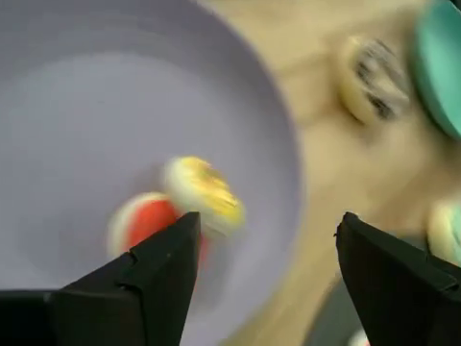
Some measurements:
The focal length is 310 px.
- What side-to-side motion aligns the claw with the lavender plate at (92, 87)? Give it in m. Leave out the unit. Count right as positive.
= -0.091
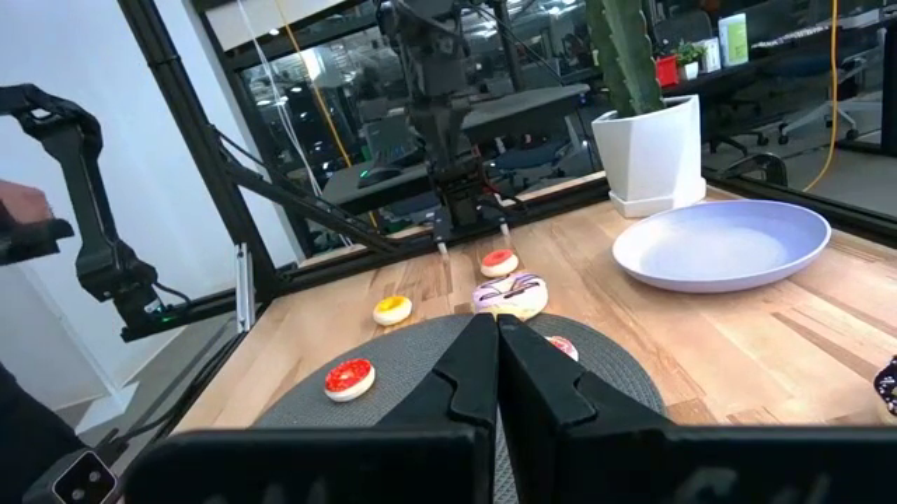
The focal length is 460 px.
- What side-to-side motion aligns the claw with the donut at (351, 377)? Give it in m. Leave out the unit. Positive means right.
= -0.111
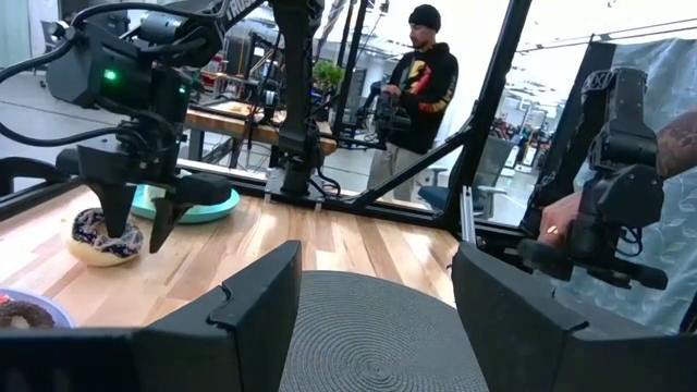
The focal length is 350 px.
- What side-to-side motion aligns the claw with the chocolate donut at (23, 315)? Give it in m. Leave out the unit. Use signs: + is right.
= -0.287
